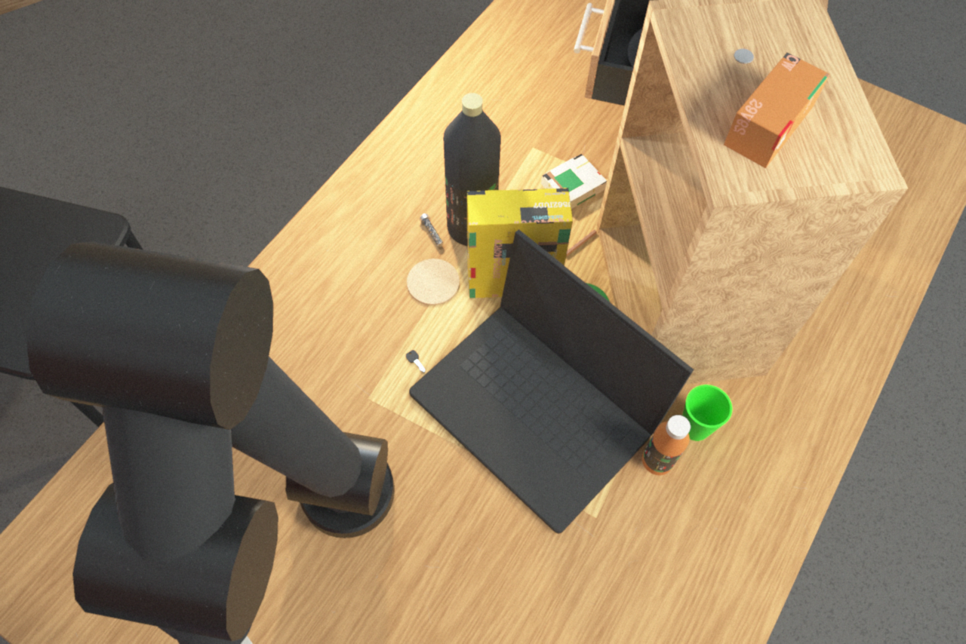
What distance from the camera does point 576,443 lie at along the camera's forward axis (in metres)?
1.25

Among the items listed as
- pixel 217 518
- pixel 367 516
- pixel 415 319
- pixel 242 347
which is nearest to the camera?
pixel 242 347

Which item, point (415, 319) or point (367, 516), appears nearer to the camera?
point (367, 516)

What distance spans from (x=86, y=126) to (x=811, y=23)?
2392 millimetres

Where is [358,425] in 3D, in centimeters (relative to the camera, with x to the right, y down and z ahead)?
(-19.2, 16.0, 127.9)

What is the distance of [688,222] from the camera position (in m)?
1.16

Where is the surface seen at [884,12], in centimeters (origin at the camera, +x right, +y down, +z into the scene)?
(144.6, -111.7, 298.4)

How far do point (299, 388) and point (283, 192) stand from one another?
1.91 metres

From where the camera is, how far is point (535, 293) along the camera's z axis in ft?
4.14

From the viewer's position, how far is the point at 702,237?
3.059 feet

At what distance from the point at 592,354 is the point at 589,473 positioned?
177mm

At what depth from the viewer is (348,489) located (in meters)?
1.08

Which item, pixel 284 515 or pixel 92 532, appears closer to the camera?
pixel 92 532

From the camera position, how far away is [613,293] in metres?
1.38

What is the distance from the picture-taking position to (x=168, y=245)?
2.47 meters

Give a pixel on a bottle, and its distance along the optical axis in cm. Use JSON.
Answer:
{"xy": [469, 161], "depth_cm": 123.4}

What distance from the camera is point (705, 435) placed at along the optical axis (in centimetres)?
124.1

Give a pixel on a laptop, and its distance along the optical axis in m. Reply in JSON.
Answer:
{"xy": [552, 387], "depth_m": 1.299}

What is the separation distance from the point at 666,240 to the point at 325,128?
1.80 metres
